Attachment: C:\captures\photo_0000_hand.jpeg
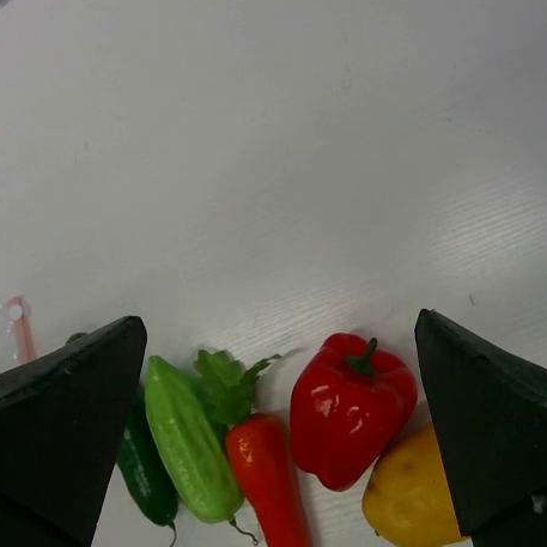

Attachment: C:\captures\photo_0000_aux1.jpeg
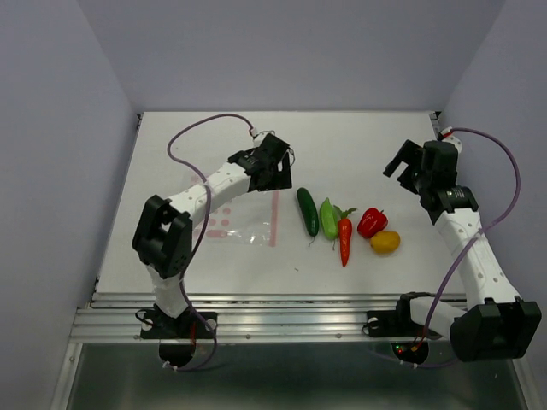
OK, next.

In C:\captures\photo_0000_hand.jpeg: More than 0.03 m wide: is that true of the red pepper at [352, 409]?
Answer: Yep.
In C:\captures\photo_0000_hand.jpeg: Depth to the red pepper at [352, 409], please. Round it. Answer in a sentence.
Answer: The camera depth at the red pepper at [352, 409] is 0.28 m.
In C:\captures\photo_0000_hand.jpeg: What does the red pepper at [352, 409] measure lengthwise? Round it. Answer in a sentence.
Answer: The real-world length of the red pepper at [352, 409] comes to approximately 0.10 m.
